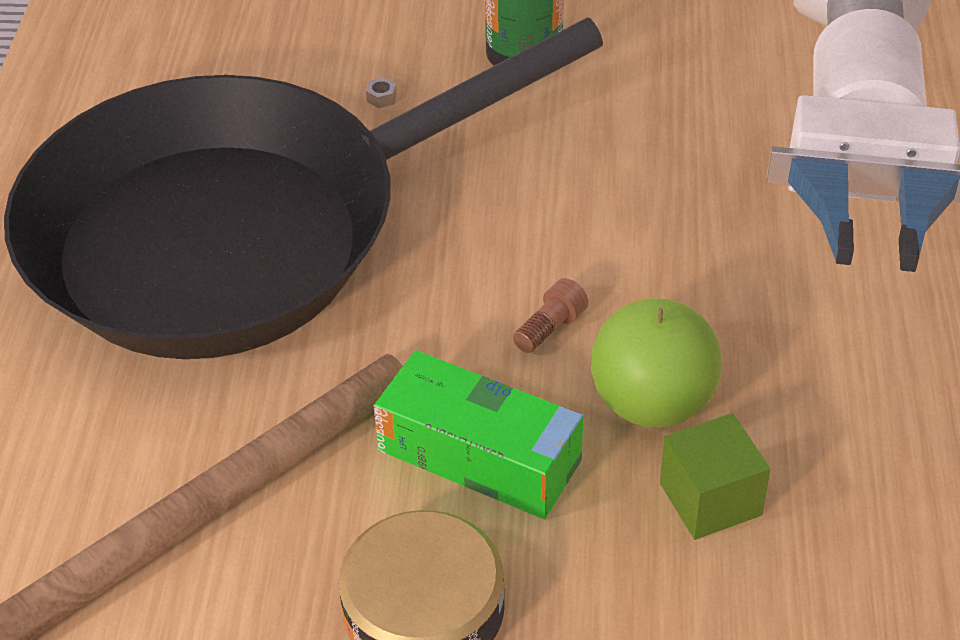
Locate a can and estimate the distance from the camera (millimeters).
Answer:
(422, 580), 839 millimeters

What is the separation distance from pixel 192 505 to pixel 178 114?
12.90 inches

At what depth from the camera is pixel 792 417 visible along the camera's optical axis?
0.952 meters

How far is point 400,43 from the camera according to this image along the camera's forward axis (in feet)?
3.932

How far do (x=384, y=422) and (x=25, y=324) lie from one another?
253 mm

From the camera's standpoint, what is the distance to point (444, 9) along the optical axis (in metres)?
1.225

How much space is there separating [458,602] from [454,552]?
0.100ft

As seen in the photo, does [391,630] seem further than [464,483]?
No

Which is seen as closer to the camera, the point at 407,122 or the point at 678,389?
the point at 678,389

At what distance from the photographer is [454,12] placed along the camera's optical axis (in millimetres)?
1222

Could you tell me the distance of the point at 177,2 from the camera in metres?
1.238

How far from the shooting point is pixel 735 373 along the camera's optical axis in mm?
976

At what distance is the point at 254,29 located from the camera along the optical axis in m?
1.214

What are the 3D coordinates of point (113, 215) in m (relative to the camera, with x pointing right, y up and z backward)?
(-0.239, 0.068, -1.075)

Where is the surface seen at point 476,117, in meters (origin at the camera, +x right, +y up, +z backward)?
(-0.002, 0.140, -1.140)

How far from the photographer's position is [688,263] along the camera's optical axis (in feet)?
3.408

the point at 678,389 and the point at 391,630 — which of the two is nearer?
the point at 391,630

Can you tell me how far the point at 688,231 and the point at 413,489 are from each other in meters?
0.267

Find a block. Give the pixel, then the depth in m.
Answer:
(714, 475), 0.872 m
